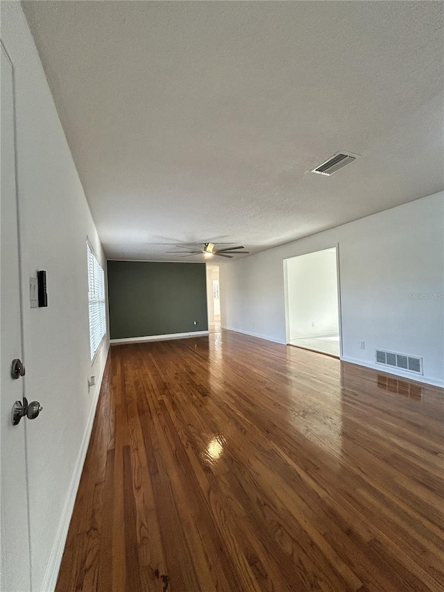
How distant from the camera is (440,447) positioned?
2.05 m

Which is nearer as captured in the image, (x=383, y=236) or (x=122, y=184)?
(x=122, y=184)

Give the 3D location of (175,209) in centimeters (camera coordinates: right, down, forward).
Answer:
(-65, -120, 347)

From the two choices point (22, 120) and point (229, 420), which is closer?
point (22, 120)

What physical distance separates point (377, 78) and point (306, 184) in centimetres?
138

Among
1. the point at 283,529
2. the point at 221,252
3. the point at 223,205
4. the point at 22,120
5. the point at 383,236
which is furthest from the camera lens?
the point at 221,252

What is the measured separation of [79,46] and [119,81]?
0.73 ft

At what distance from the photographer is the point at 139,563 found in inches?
47.9

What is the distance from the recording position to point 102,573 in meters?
1.17

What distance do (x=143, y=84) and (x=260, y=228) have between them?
11.4 ft

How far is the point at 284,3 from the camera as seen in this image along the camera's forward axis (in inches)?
40.8

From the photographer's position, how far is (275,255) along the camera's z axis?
6.76m

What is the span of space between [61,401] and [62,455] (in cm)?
30

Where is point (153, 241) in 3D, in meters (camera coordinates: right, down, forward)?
(-1.48, -1.17, 5.40)

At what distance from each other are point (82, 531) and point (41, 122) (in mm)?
2220

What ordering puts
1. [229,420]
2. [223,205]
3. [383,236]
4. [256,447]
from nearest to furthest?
1. [256,447]
2. [229,420]
3. [223,205]
4. [383,236]

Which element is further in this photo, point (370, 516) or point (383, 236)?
point (383, 236)

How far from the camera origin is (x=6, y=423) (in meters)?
0.77

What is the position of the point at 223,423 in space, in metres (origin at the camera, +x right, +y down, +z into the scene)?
(0.02, 1.30, 2.54)

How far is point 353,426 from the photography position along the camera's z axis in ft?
7.91

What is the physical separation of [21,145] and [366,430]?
10.3 feet

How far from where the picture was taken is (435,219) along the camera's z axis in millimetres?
3314

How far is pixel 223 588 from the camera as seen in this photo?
1106mm
